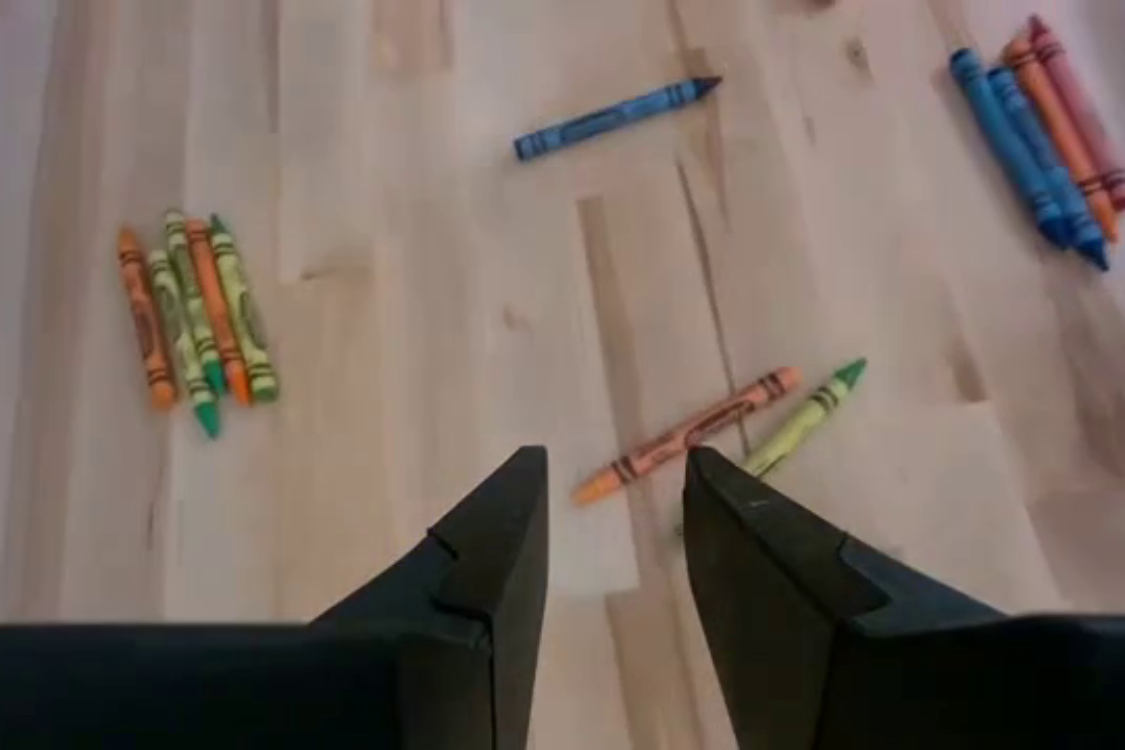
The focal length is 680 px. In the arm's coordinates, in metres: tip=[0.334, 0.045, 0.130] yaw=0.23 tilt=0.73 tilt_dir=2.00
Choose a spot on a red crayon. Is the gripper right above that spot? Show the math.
Red crayon: at (1048, 48)
Going straight down, the gripper lands at: (663, 558)
Error right in the image: about 0.161 m
Error up in the image: about 0.193 m
Image right, in the arm's axes = (cos(yaw), sin(yaw)) = (cos(0.23), sin(0.23)) = (0.974, 0.228)
Image up, in the arm's axes = (-sin(yaw), cos(yaw)) = (-0.228, 0.974)
Move = error right * image right + error up * image up = 0.161 * (0.974, 0.228) + 0.193 * (-0.228, 0.974) = (0.113, 0.225) m
New position = tip + move = (0.334, 0.045) + (0.113, 0.225) = (0.447, 0.270) m
Distance to move = sqrt(0.113^2 + 0.225^2) = 0.252 m
Lined up (within 0.02 m)? 0.252 >= 0.02, so no
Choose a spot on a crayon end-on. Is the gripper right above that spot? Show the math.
Crayon end-on: at (848, 373)
Going straight down, the gripper lands at: (663, 558)
Error right in the image: about 0.068 m
Error up in the image: about 0.063 m
Image right, in the arm's axes = (cos(yaw), sin(yaw)) = (cos(0.23), sin(0.23)) = (0.974, 0.228)
Image up, in the arm's axes = (-sin(yaw), cos(yaw)) = (-0.228, 0.974)
Move = error right * image right + error up * image up = 0.068 * (0.974, 0.228) + 0.063 * (-0.228, 0.974) = (0.052, 0.077) m
New position = tip + move = (0.334, 0.045) + (0.052, 0.077) = (0.386, 0.122) m
Distance to move = sqrt(0.052^2 + 0.077^2) = 0.093 m
Lined up (within 0.02 m)? 0.093 >= 0.02, so no
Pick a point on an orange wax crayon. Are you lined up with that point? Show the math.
Orange wax crayon: at (780, 382)
Going straight down, the gripper lands at: (663, 558)
Error right in the image: about 0.045 m
Error up in the image: about 0.061 m
Image right, in the arm's axes = (cos(yaw), sin(yaw)) = (cos(0.23), sin(0.23)) = (0.974, 0.228)
Image up, in the arm's axes = (-sin(yaw), cos(yaw)) = (-0.228, 0.974)
Move = error right * image right + error up * image up = 0.045 * (0.974, 0.228) + 0.061 * (-0.228, 0.974) = (0.030, 0.070) m
New position = tip + move = (0.334, 0.045) + (0.030, 0.070) = (0.364, 0.115) m
Distance to move = sqrt(0.030^2 + 0.070^2) = 0.076 m
Lined up (within 0.02 m)? 0.076 >= 0.02, so no
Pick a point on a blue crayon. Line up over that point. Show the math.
Blue crayon: at (678, 94)
Going straight down, the gripper lands at: (663, 558)
Error right in the image: about 0.015 m
Error up in the image: about 0.187 m
Image right, in the arm's axes = (cos(yaw), sin(yaw)) = (cos(0.23), sin(0.23)) = (0.974, 0.228)
Image up, in the arm's axes = (-sin(yaw), cos(yaw)) = (-0.228, 0.974)
Move = error right * image right + error up * image up = 0.015 * (0.974, 0.228) + 0.187 * (-0.228, 0.974) = (-0.028, 0.186) m
New position = tip + move = (0.334, 0.045) + (-0.028, 0.186) = (0.306, 0.231) m
Distance to move = sqrt((-0.028)^2 + 0.186^2) = 0.188 m
Lined up before moving (within 0.02 m)? 0.188 >= 0.02, so no
